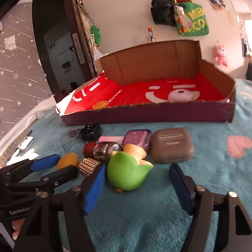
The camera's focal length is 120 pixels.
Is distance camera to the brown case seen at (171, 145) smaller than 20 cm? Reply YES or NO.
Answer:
YES.
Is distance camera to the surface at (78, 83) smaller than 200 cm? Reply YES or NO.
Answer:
NO.
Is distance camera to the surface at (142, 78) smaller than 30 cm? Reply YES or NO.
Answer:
NO.
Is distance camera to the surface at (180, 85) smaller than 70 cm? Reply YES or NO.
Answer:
YES.
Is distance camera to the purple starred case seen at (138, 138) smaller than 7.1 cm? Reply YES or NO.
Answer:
NO.
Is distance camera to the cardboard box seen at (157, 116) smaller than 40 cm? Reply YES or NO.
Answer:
YES.
